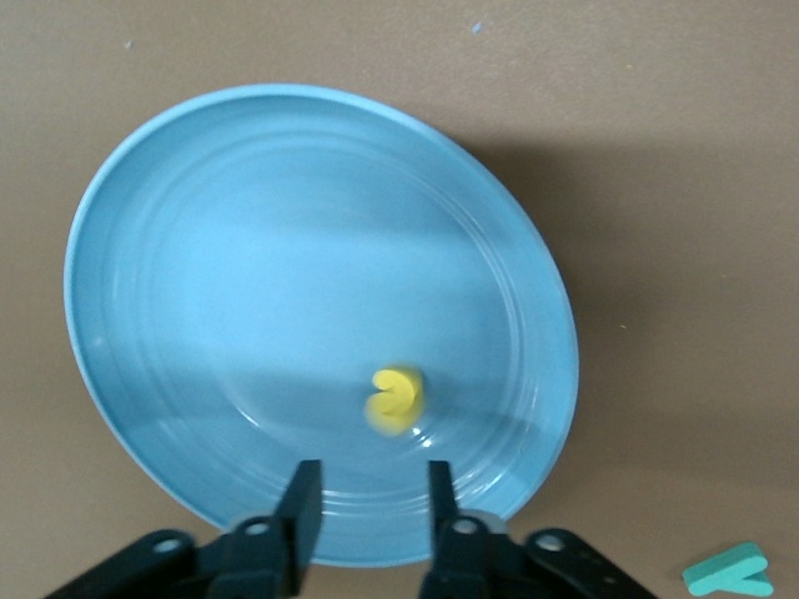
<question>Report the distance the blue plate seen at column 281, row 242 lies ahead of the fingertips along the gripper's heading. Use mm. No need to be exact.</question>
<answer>Still 28 mm.</answer>
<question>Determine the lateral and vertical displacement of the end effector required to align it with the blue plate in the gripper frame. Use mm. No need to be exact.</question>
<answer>Adjust 36 mm left and 84 mm up.</answer>
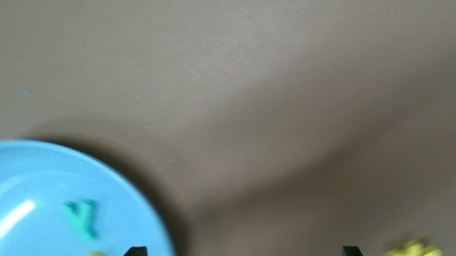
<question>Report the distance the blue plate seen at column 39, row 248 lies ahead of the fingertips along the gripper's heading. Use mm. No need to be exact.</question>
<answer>Still 89 mm.</answer>
